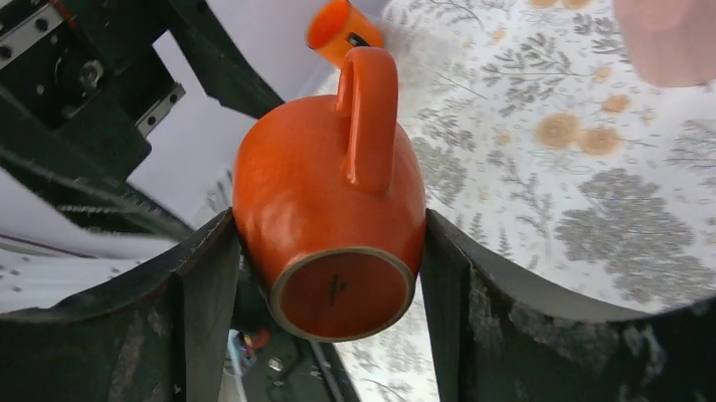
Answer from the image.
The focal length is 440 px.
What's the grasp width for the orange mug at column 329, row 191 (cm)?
Approximately 5.4 cm.
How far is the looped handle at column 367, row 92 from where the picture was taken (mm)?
Maybe 111 mm.
